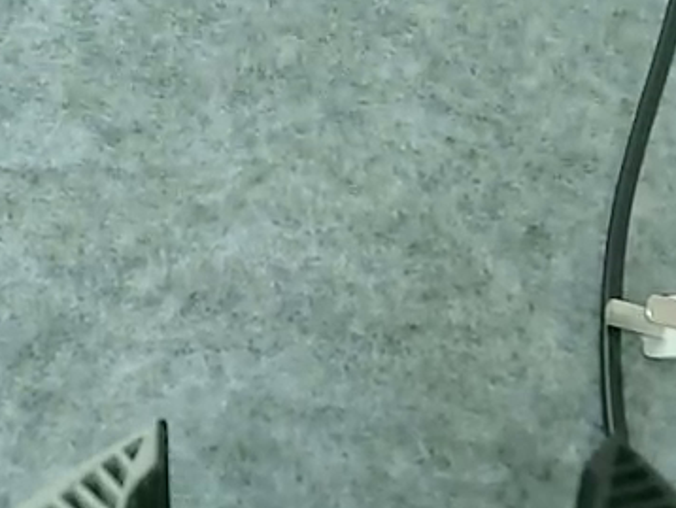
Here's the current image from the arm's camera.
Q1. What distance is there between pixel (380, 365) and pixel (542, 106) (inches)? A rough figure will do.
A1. Around 4 in, point to point.

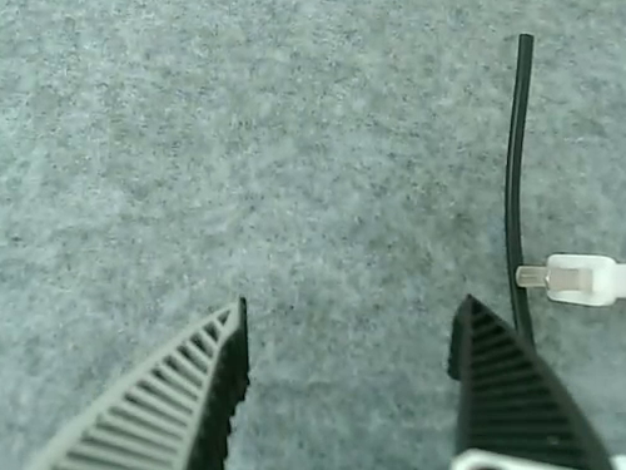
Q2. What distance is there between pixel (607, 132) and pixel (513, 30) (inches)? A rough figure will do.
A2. Around 2 in, point to point.

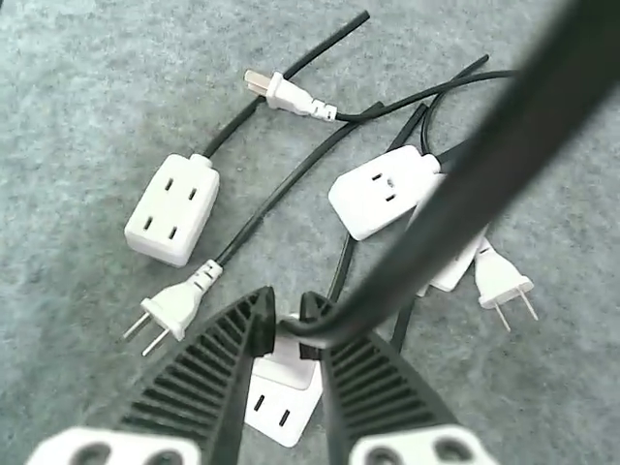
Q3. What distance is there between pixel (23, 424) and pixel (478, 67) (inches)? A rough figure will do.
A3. Around 12 in, point to point.

